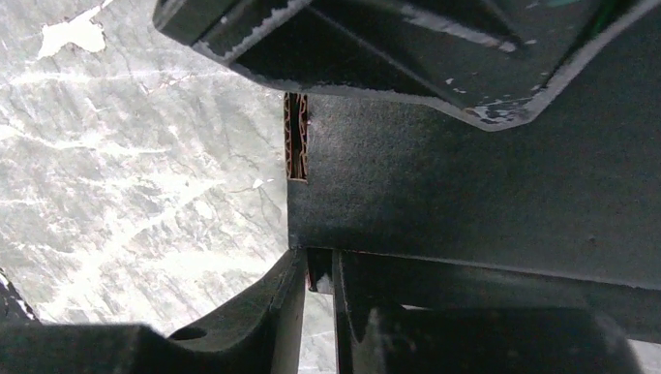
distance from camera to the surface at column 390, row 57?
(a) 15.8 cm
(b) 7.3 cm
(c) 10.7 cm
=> (b)
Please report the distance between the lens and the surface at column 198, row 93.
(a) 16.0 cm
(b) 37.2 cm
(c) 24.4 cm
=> (a)
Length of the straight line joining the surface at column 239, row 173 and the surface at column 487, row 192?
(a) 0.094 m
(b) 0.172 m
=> (a)
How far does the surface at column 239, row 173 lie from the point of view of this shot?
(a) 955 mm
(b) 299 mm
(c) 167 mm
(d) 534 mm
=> (c)
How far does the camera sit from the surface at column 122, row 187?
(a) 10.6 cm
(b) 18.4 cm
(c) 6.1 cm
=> (b)
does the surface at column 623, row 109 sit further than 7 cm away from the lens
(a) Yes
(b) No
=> (a)
